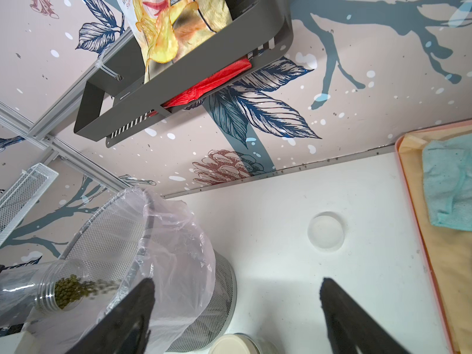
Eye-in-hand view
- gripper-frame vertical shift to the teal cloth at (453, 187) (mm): 73 down
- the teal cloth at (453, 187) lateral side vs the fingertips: right
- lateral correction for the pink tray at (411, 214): right
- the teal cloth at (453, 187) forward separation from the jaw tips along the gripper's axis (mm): 220
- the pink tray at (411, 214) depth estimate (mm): 347
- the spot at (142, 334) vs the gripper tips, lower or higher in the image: lower
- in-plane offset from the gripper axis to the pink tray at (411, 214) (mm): 306 right, 126 down
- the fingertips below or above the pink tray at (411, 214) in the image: below
